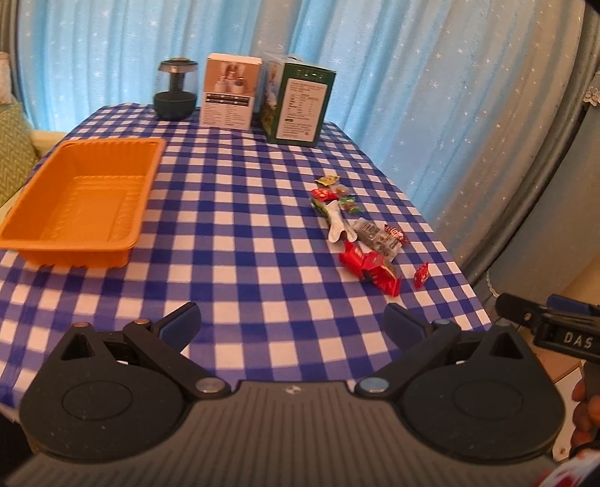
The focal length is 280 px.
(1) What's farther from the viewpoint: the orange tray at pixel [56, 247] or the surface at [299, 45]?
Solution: the surface at [299, 45]
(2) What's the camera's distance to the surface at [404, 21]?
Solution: approximately 68.1 centimetres
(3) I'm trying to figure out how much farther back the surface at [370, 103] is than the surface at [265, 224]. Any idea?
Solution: approximately 48.4 centimetres
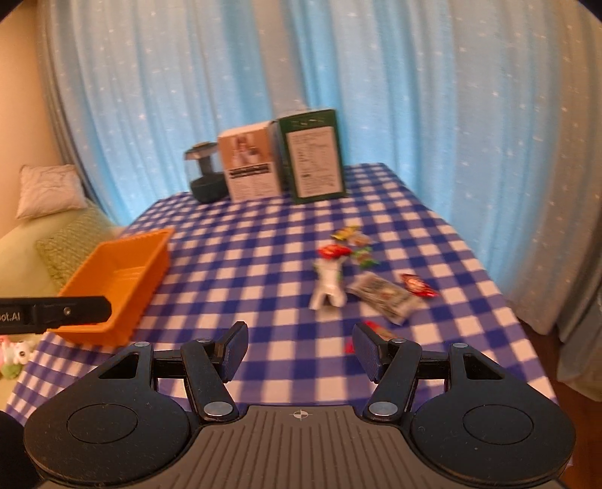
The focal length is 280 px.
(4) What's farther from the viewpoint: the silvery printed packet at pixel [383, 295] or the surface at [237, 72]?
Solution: the surface at [237, 72]
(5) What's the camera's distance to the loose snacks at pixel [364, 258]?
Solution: approximately 41.7 centimetres
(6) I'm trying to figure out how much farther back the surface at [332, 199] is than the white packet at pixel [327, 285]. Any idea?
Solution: approximately 26.9 centimetres
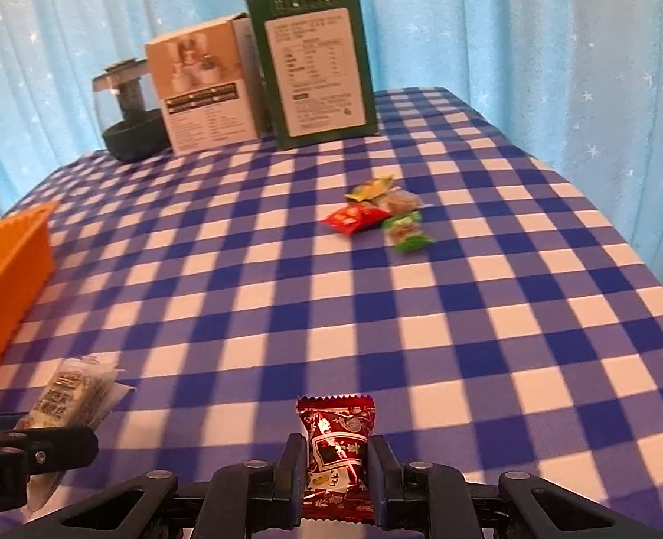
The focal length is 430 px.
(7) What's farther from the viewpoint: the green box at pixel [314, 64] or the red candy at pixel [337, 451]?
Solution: the green box
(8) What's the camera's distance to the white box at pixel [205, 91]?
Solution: approximately 57.5 centimetres
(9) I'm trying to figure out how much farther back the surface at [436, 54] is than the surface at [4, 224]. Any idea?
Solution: approximately 32.0 centimetres
